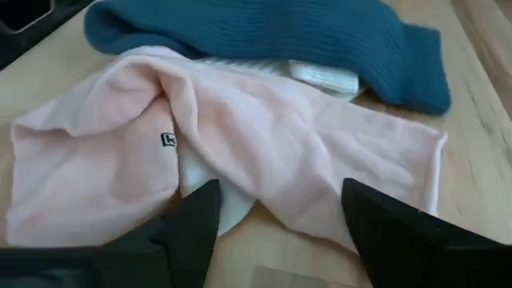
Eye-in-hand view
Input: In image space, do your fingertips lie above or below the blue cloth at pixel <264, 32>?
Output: below
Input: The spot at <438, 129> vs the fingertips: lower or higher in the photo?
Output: higher
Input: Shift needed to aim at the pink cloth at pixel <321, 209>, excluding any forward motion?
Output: right 1.5 centimeters, down 0.7 centimeters
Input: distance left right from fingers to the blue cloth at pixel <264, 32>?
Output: left 0.8 centimeters
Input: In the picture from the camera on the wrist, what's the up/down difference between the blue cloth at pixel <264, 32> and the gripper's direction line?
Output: up 6.4 centimeters
